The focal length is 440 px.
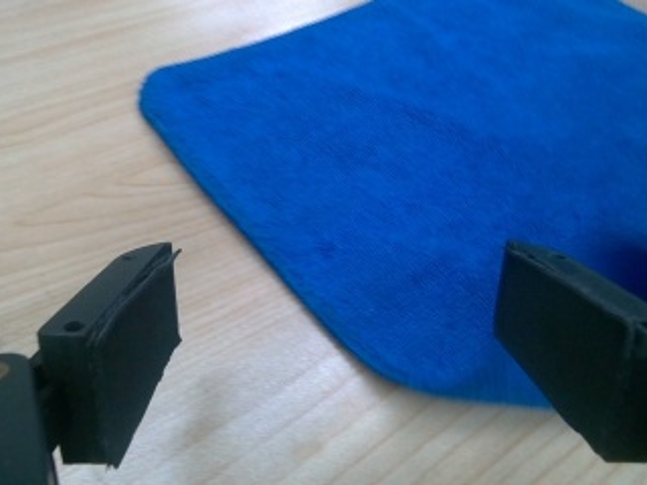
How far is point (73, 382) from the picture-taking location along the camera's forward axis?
61mm

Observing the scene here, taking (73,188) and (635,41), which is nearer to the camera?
(73,188)

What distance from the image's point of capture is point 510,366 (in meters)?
0.152

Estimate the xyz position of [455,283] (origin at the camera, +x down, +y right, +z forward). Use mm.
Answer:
(15, 49, 167)

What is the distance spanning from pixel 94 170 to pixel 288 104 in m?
0.092

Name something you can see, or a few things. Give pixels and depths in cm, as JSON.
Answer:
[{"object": "cloth", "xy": [429, 152], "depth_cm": 20.2}]

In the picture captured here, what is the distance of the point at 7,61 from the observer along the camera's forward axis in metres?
0.203

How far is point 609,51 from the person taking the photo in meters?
0.261

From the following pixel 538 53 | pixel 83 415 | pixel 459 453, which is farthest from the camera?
pixel 538 53

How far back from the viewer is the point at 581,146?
0.705 feet

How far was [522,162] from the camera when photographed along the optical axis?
0.205 meters

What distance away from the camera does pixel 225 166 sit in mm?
184

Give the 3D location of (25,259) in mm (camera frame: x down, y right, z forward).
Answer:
(6, -108, 151)

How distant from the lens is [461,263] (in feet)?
0.565

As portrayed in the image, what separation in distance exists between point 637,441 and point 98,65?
0.797 feet

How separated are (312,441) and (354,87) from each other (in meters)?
0.163

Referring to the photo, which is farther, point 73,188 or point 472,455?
point 73,188

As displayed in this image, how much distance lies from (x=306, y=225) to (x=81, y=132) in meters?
0.109
